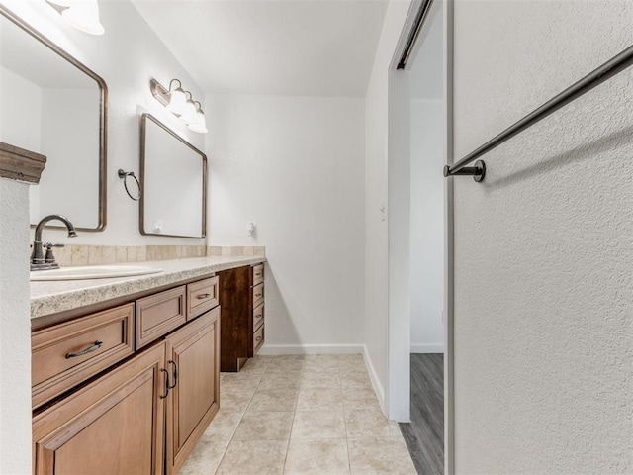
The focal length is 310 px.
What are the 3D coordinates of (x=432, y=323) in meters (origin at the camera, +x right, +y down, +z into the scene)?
(1.06, 0.78, 2.81)

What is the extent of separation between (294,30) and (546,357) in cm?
220

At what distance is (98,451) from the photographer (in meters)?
0.77

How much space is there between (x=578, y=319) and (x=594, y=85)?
0.29 m

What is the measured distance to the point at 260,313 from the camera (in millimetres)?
2650

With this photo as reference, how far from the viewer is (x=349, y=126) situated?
2.86m

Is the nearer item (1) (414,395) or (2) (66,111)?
(2) (66,111)

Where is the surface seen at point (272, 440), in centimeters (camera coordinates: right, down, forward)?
(-22, 102, 154)

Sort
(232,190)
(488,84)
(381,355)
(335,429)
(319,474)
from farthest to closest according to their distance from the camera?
(232,190)
(381,355)
(335,429)
(319,474)
(488,84)

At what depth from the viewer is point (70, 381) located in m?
0.69

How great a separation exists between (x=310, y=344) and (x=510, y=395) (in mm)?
2399

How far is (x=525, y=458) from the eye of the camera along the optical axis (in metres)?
0.52

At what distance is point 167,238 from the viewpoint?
2.24 metres

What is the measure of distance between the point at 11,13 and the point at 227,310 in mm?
1842

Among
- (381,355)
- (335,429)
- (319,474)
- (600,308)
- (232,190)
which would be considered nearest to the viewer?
(600,308)

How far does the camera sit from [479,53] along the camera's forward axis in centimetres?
69

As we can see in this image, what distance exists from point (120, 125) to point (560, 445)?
216 centimetres

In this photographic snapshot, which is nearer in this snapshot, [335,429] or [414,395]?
[335,429]

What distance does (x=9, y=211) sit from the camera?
0.44m

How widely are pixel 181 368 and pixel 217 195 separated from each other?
1.90 m

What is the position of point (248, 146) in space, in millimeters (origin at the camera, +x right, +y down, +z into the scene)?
(-628, -838, 2846)

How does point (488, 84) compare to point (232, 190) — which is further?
point (232, 190)

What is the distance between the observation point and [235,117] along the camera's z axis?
284cm
